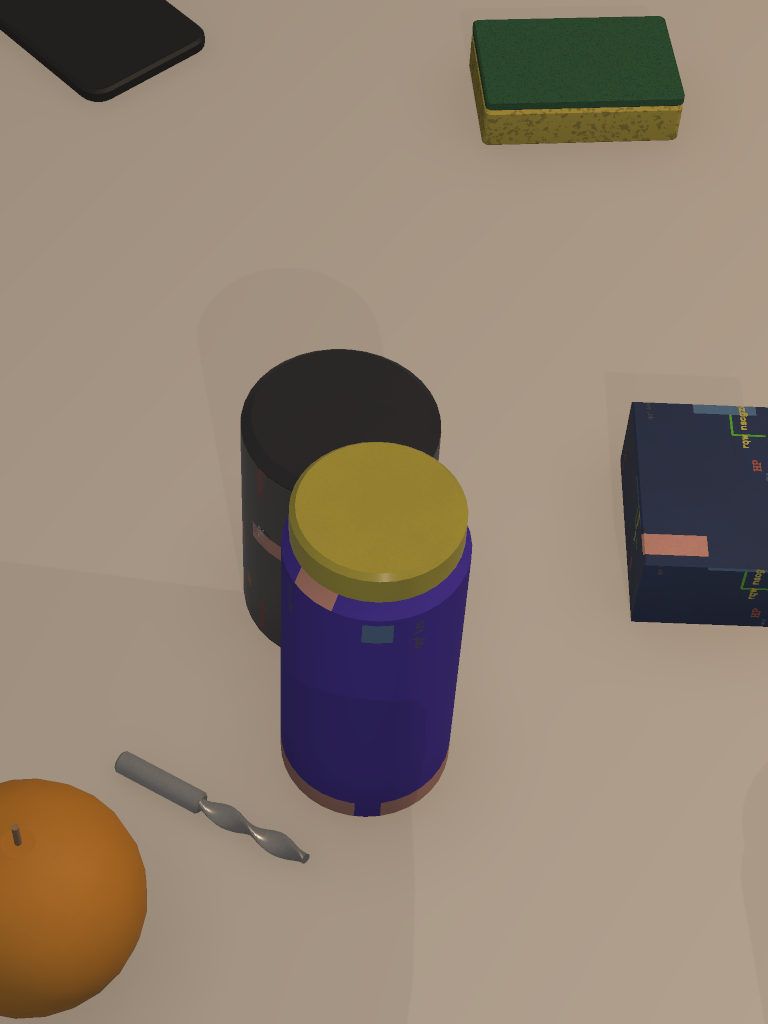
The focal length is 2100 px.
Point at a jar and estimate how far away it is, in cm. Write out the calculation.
Pixel: (371, 626)
Edge pixels: (281, 629), (462, 629)
Size in the image = 462 - 281 = 181 px
Real size: about 6.2 cm
Depth = focal length * real size / size in the image = 2100 * 6.2 / 181 = 71.9 cm
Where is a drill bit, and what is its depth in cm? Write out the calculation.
Pixel: (209, 808)
Edge pixels: (117, 759), (307, 859)
Size in the image = sqrt((307 - 117)^2 + (859 - 759)^2) = 215 px
Real size: about 8.3 cm
Depth = focal length * real size / size in the image = 2100 * 8.3 / 215 = 81.1 cm
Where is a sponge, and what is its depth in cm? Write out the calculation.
Pixel: (575, 80)
Edge pixels: (472, 82), (679, 77)
Size in the image = sqrt((679 - 472)^2 + (82 - 77)^2) = 207 px
Real size: about 10.1 cm
Depth = focal length * real size / size in the image = 2100 * 10.1 / 207 = 102.5 cm
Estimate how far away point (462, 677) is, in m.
0.831
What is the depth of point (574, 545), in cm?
87.5
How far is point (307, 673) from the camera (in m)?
0.725
